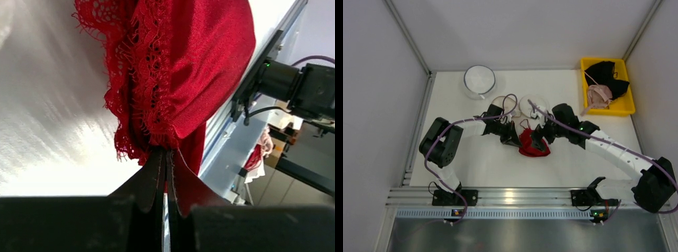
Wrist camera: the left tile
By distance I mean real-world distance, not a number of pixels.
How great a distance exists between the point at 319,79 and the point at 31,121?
415 millimetres

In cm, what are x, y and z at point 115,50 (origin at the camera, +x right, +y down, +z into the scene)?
(-2.2, -3.2, 11.0)

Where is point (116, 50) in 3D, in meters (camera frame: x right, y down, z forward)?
(-0.022, -0.032, 0.110)

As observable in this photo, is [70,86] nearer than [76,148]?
Yes

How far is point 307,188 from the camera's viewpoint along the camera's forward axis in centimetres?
427.8

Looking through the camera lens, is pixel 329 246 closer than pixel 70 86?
Yes

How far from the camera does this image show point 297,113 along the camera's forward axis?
43.2 cm

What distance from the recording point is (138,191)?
83mm

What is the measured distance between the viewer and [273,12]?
0.416 m

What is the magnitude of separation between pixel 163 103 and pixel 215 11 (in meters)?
0.053

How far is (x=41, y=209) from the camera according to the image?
3.4cm

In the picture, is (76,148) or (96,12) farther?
(76,148)

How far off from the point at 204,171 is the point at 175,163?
0.349 m

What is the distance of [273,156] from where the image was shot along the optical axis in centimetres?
422.3

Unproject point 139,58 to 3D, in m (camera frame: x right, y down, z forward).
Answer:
(-0.012, -0.029, 0.111)

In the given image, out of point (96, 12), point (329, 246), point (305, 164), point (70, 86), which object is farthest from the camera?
point (305, 164)

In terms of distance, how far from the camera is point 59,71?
0.120 metres

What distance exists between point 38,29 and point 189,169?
0.271 ft

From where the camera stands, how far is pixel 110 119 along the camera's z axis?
17.0cm

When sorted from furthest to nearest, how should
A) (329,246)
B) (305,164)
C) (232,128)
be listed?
1. (305,164)
2. (232,128)
3. (329,246)

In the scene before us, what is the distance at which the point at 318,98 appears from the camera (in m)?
0.398

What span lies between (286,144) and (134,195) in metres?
4.943
